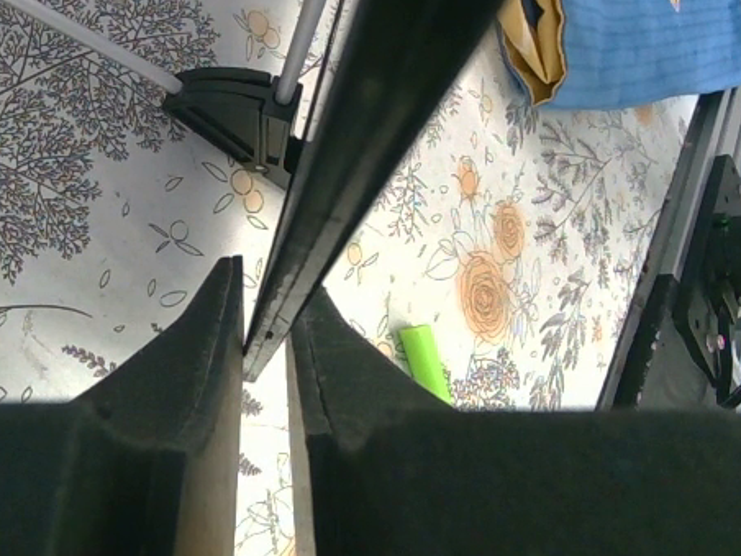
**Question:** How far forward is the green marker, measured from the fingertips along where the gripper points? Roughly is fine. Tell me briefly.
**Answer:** I'd say 0.05 m.

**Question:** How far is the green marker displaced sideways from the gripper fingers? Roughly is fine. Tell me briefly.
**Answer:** Estimate: 0.06 m to the right.

